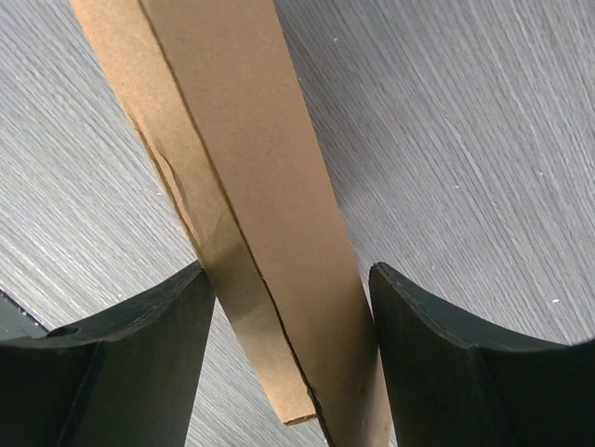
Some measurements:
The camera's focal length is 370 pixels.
Is the separation between the spot at (33, 30) and the camera under 10 centimeters?
=> nope
Am I right that the spot at (120, 376) is closer to the camera than the box seen at (243, 140), or not?
=> yep
Which is further off, the spot at (318, 267) or the spot at (512, 264)?
=> spot at (512, 264)
For the spot at (217, 270) and the spot at (516, 320), whose distance to the camera is larger?
=> spot at (516, 320)
dist the box seen at (243, 140) to the spot at (470, 381) (centimetres)?
=> 8.0
How distant is the spot at (120, 376) from the spot at (217, 270) (centimetres)?
=> 4.7
